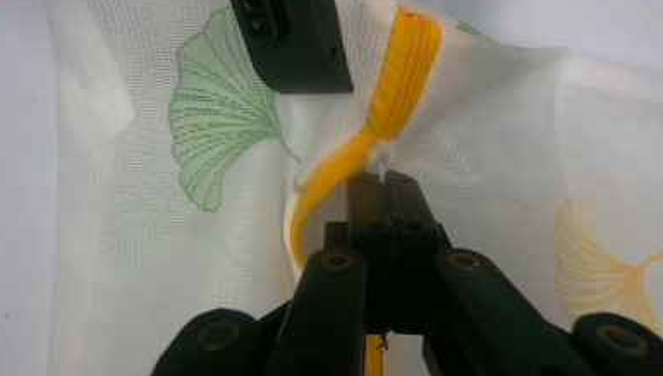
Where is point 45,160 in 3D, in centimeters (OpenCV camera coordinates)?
(-9.0, -0.9, 11.8)

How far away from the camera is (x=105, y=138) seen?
0.389ft

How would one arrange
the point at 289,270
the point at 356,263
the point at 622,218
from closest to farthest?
1. the point at 356,263
2. the point at 289,270
3. the point at 622,218

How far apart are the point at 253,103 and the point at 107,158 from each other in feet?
0.168

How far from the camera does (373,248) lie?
73 millimetres

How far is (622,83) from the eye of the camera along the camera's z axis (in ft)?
0.433

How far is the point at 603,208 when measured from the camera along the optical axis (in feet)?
0.415

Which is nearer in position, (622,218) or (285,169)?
(285,169)

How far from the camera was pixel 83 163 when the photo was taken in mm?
119

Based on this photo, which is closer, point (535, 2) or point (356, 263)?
point (356, 263)

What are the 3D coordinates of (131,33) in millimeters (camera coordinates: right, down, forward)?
(-61, -47, 114)

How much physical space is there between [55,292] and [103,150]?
47 mm

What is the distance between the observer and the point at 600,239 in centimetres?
12.0

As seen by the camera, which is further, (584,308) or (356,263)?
(584,308)

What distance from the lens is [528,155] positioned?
0.118 meters

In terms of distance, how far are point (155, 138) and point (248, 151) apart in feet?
0.113

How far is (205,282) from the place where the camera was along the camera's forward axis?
0.390 ft

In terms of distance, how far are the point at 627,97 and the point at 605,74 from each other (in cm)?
1.1

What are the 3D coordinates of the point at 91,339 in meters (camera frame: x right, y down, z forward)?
(-0.075, 0.047, 0.118)

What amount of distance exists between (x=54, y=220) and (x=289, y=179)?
3.01 inches

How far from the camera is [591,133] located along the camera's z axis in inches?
5.06

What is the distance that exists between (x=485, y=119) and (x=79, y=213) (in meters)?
0.131

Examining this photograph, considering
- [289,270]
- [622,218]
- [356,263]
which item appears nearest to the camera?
[356,263]
